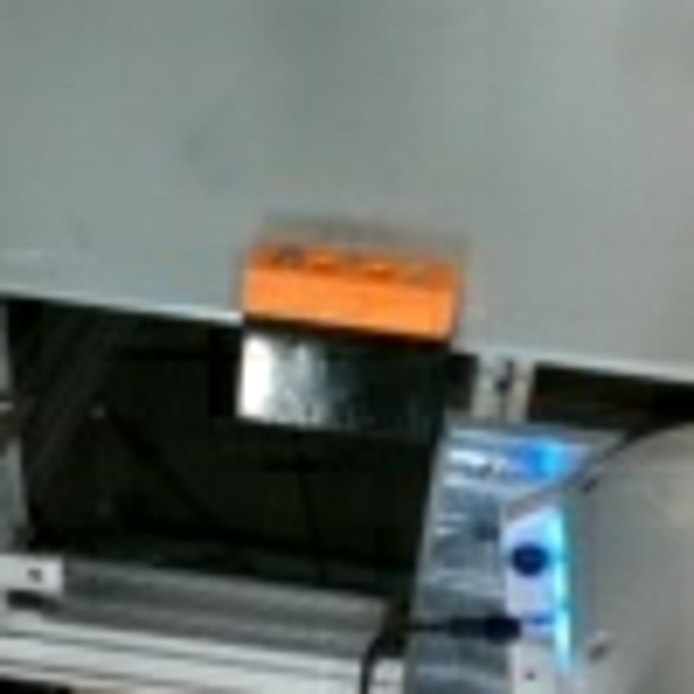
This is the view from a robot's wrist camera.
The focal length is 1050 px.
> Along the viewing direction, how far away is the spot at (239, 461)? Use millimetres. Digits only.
1302
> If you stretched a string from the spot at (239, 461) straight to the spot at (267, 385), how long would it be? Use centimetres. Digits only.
101.9
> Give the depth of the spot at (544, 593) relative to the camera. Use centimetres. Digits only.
47.2
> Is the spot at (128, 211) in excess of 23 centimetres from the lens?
Yep.
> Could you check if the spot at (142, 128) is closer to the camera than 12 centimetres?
Nope.
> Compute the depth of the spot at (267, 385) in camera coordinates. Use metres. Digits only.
0.297
